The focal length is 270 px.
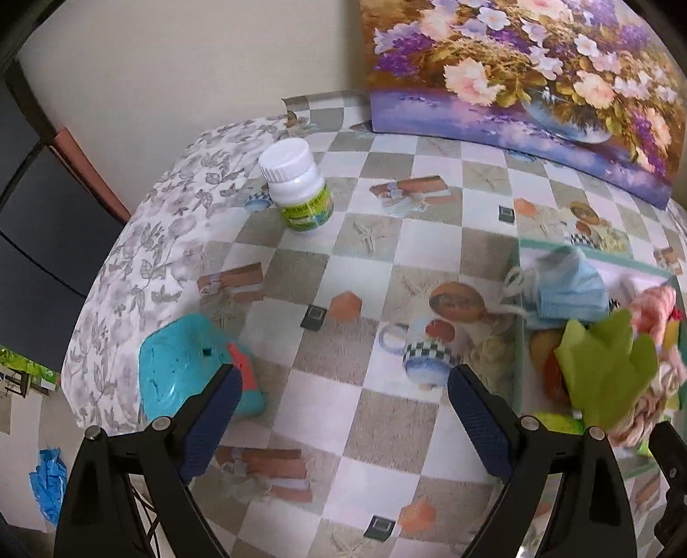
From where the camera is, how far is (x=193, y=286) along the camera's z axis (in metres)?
0.308

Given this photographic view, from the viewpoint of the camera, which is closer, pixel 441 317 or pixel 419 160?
pixel 441 317

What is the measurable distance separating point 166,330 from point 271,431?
125 mm

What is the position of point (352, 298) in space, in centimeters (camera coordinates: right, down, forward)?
(0.9, 1.9, 25.8)

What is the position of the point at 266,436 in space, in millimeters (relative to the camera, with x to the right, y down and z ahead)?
(-69, 140, 206)

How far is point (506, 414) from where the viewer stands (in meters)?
0.068

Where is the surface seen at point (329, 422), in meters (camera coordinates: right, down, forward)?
(-0.012, 0.120, 0.205)

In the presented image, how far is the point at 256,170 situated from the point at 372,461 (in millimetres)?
425

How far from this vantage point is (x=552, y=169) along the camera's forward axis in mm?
293

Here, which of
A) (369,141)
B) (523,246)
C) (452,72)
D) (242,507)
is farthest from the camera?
(369,141)

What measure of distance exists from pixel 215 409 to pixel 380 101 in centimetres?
42.7

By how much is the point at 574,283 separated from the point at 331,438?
0.811ft

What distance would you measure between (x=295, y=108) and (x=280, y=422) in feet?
1.674

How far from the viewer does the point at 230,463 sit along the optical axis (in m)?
0.196

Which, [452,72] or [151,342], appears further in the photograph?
[452,72]

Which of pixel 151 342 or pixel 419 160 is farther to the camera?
pixel 419 160

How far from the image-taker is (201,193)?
0.412 metres

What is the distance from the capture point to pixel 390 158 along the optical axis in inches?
13.87

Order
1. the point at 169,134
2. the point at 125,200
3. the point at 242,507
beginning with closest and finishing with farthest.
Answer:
the point at 242,507 → the point at 169,134 → the point at 125,200

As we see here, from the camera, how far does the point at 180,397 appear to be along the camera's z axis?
0.148m

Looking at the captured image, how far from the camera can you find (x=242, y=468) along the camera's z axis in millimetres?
192

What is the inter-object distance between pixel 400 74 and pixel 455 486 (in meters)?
0.487

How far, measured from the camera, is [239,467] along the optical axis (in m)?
0.193
